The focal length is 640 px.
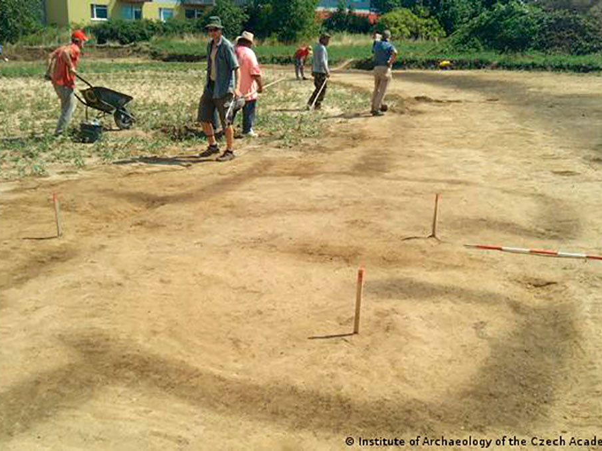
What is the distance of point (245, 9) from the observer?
54820 millimetres

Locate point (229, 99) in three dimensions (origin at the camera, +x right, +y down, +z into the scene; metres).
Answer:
(-1.14, -2.00, 10.14)

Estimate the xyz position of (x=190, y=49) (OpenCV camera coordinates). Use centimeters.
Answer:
(-738, -1177, 4279)

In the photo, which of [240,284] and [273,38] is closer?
[240,284]

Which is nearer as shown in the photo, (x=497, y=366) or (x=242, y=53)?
(x=497, y=366)

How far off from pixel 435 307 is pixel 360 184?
3972mm

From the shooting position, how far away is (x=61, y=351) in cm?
456

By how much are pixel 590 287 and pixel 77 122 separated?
11119mm

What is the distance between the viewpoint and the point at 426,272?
6.00m

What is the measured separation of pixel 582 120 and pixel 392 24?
35561mm

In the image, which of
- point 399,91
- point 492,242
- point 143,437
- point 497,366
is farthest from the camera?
point 399,91

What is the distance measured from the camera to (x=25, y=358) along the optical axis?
176 inches

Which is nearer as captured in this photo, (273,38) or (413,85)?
(413,85)

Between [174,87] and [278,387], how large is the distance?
60.1 ft

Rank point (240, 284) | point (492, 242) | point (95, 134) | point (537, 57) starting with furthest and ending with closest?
point (537, 57) → point (95, 134) → point (492, 242) → point (240, 284)

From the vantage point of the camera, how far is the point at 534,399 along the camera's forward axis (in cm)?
411

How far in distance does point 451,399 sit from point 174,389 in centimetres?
177

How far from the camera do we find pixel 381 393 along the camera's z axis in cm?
412

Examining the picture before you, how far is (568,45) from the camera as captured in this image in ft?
117

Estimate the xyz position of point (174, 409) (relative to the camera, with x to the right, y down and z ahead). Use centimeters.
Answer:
(-78, 113, 395)

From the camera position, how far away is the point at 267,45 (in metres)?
48.7

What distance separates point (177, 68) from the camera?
31.8 meters

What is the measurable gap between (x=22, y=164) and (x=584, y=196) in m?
8.23
